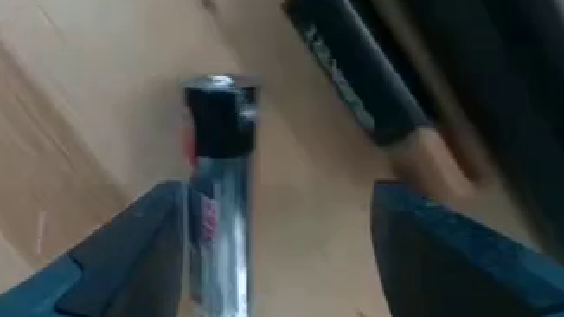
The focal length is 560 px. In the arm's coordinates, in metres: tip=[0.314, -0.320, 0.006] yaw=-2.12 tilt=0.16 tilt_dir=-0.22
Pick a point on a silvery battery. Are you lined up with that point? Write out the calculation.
Silvery battery: at (222, 220)
Where the gripper would land: (283, 183)
Gap right in the picture ≈ -0.013 m
Gap up in the picture ≈ -0.006 m
Picture right, in the arm's axes = (cos(yaw), sin(yaw)) = (cos(-2.12), sin(-2.12)) = (-0.522, -0.853)
Picture up, in the arm's axes = (-sin(yaw), cos(yaw)) = (0.853, -0.522)
Move = gap right * picture right + gap up * picture up = -0.013 * (-0.522, -0.853) + (-0.006) * (0.853, -0.522) = (0.002, 0.014) m
Goal = tip + move = (0.314, -0.320) + (0.002, 0.014) = (0.316, -0.306) m
Length of the move = sqrt(0.002^2 + 0.014^2) = 0.014 m
Lined up (within 0.02 m)? 0.014 < 0.02, so yes
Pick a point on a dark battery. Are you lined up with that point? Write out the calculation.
Dark battery: at (362, 71)
Where the gripper would land: (283, 183)
Gap right in the picture ≈ 0.013 m
Gap up in the picture ≈ 0.026 m
Picture right, in the arm's axes = (cos(yaw), sin(yaw)) = (cos(-2.12), sin(-2.12)) = (-0.522, -0.853)
Picture up, in the arm's axes = (-sin(yaw), cos(yaw)) = (0.853, -0.522)
Move = gap right * picture right + gap up * picture up = 0.013 * (-0.522, -0.853) + 0.026 * (0.853, -0.522) = (0.015, -0.025) m
Goal = tip + move = (0.314, -0.320) + (0.015, -0.025) = (0.329, -0.345) m
Length of the move = sqrt(0.015^2 + (-0.025)^2) = 0.029 m
Lined up (within 0.02 m)? 0.029 >= 0.02, so no
